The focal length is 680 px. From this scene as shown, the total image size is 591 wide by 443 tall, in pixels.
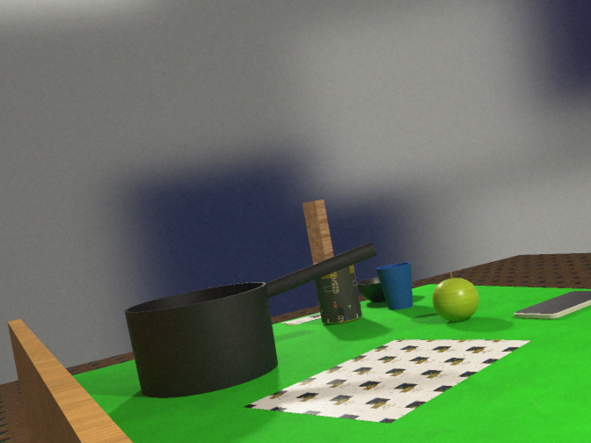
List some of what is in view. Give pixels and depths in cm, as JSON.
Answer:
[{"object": "can", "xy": [339, 297], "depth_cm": 119.1}, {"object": "pot", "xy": [215, 332], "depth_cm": 87.4}, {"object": "phone", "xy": [563, 305], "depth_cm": 96.9}]

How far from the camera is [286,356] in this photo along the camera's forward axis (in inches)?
39.66

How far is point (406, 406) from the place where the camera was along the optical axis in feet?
2.183

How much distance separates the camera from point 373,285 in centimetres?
133.6

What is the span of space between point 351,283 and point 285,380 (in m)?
0.367

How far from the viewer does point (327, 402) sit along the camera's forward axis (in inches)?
28.76

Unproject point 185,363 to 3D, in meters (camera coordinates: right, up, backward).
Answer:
(-0.141, -0.182, -0.871)

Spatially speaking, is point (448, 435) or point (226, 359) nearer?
point (448, 435)

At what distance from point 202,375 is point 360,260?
280mm

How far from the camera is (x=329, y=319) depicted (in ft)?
3.936

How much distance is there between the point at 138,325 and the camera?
897mm

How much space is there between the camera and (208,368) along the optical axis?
0.872m

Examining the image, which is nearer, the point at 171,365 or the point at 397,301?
the point at 171,365

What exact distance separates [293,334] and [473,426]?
62.3 centimetres

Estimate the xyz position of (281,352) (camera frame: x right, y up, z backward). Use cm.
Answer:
(-2.1, -20.1, -104.6)

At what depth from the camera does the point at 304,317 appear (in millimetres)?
1338

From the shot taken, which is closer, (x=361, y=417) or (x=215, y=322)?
(x=361, y=417)

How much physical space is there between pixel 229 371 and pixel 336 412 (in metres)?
0.230
